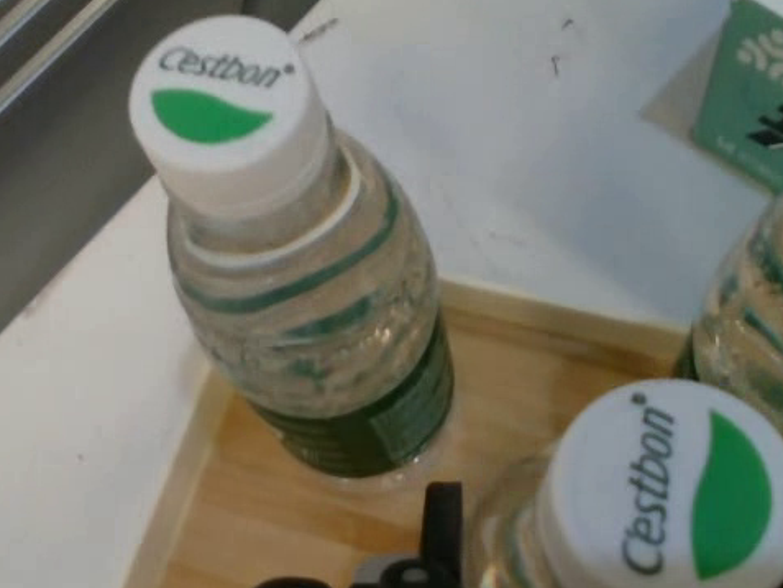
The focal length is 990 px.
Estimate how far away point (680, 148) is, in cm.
37.8
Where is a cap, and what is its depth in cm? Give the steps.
Pixel: (227, 109)
Opposite edges: (183, 26), (273, 207)
Span in pixels = sqrt((273 - 183)**2 + (207 - 26)**2) = 202 px
Actual span ~ 3.6 cm
Depth = focal length * actual span / span in pixels = 990 * 3.6 / 202 = 17.6 cm
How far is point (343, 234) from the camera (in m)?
0.20
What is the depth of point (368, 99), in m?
0.40
